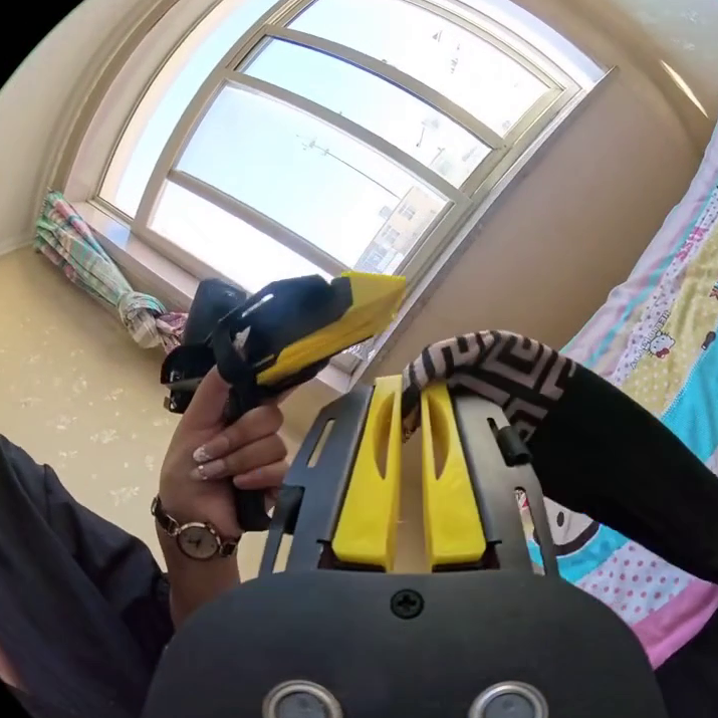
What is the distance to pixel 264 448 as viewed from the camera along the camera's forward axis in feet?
0.56

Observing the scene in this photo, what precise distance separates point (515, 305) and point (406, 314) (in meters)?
0.38

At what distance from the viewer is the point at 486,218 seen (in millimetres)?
802

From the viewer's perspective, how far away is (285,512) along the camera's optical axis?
0.224 feet

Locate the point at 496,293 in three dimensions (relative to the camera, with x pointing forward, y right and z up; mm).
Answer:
(849, 454, 229)

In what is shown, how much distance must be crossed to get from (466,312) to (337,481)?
0.91 metres

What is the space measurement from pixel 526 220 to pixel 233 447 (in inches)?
40.89

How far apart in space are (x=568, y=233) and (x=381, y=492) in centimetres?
111.4

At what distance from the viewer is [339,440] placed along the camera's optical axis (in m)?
0.09

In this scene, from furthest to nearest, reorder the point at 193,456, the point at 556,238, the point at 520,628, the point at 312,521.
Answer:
the point at 556,238 → the point at 193,456 → the point at 312,521 → the point at 520,628

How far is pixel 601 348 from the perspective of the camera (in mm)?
413

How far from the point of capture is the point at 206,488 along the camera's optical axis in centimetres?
16.9

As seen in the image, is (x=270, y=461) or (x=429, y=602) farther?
(x=270, y=461)

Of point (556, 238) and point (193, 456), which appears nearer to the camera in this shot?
point (193, 456)

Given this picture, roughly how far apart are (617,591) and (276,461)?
406 millimetres

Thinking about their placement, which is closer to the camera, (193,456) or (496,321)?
(193,456)

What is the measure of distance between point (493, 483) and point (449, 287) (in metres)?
0.89

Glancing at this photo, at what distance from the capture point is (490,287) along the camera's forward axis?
2.781ft

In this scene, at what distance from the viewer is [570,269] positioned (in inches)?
30.51

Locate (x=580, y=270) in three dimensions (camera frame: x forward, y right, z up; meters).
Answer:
(0.766, 0.774, 0.343)

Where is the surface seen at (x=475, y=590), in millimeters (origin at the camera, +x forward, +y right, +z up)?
(38, 21, -44)

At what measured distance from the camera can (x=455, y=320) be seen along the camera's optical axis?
35.32 inches

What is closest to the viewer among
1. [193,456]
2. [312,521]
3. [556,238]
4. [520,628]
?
[520,628]
